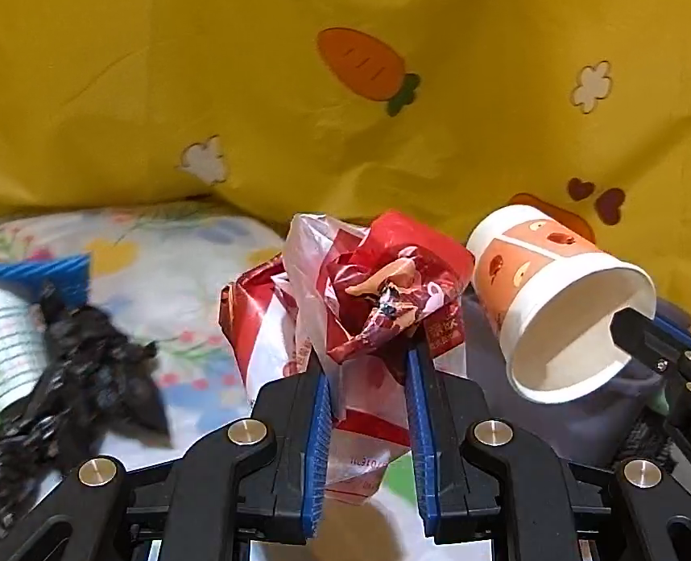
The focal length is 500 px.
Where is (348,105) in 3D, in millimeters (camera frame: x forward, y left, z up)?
(616, -3, 229)

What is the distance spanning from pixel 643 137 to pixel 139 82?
549 mm

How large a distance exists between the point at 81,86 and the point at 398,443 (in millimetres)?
429

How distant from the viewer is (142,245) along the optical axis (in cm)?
47.1

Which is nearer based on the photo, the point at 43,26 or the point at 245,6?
the point at 43,26

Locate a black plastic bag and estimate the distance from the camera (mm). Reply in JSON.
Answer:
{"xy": [55, 418], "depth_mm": 248}

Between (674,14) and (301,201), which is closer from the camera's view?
(674,14)

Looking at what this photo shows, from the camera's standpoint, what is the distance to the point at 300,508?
0.229 ft

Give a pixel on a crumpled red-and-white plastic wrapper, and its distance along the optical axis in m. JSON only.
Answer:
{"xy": [369, 305], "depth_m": 0.121}

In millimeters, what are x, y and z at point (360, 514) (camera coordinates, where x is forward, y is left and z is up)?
(274, -7, -142)

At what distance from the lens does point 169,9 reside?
37.5 centimetres

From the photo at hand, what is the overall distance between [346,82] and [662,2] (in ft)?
1.36

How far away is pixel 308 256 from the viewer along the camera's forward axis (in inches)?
5.23

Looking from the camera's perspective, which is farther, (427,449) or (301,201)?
(301,201)

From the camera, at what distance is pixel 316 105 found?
1.962 feet

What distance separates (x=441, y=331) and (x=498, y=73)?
601 millimetres

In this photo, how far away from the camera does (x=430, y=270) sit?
0.13m

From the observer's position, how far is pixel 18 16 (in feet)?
1.12

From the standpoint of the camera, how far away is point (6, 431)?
0.23m
